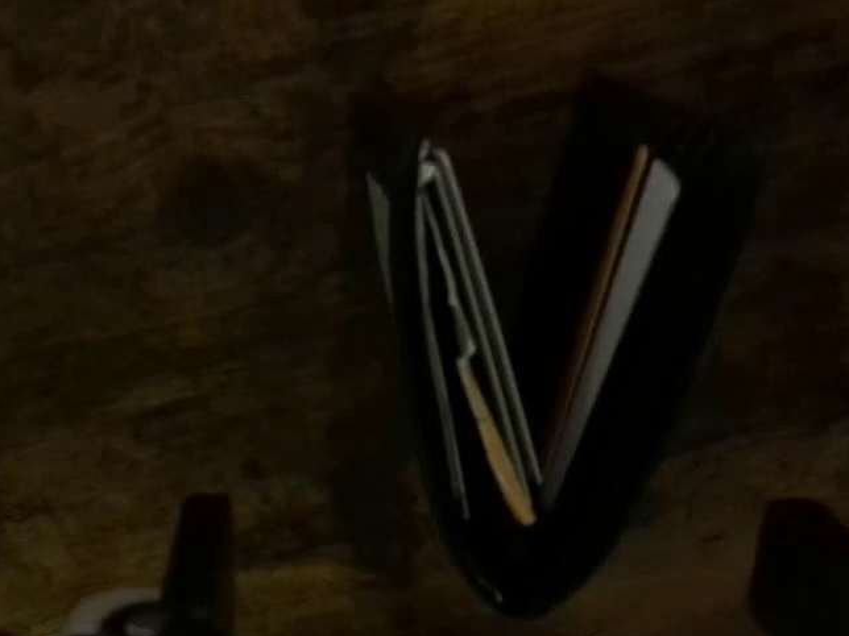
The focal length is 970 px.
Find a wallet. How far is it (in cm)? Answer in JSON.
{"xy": [533, 570], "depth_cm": 22.6}
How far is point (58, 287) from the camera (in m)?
0.294
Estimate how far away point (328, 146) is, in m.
0.269
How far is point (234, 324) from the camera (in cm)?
29.5
